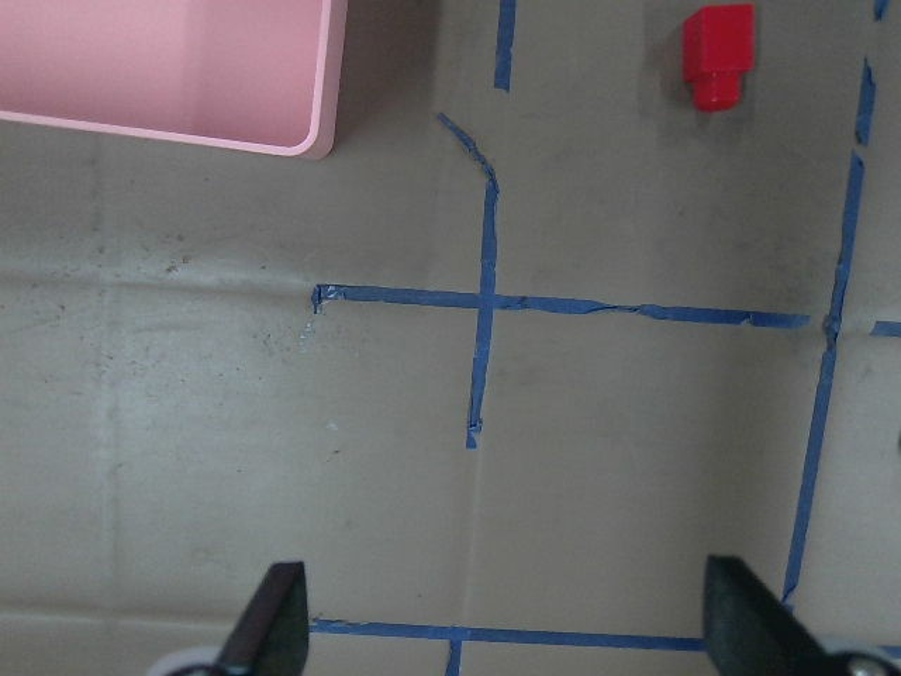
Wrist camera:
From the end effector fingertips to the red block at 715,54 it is 0.349m.
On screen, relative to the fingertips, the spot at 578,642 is lower.
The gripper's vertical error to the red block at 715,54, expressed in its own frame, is 0.199m up.
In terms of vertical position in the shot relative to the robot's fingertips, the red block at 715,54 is further up.
